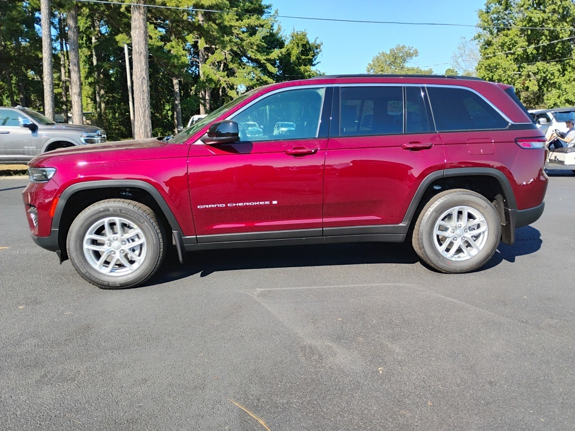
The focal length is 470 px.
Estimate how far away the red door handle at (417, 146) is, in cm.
393.1
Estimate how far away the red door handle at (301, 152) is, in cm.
385.9
